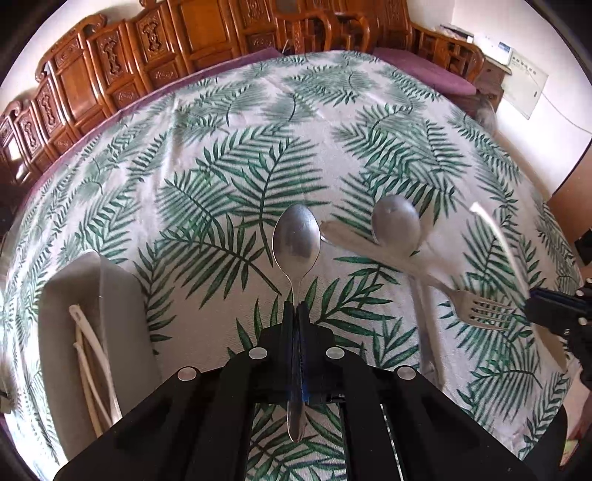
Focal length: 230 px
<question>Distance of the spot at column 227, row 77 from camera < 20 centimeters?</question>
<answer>no</answer>
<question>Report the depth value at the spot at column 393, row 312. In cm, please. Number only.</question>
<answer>14.6</answer>
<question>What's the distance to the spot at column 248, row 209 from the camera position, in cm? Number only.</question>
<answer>19.2</answer>
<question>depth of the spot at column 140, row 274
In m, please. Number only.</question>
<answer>0.172</answer>
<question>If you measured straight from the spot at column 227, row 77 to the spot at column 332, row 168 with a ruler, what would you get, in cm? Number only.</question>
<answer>37.0</answer>
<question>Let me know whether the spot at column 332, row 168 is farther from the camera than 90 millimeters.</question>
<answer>yes</answer>
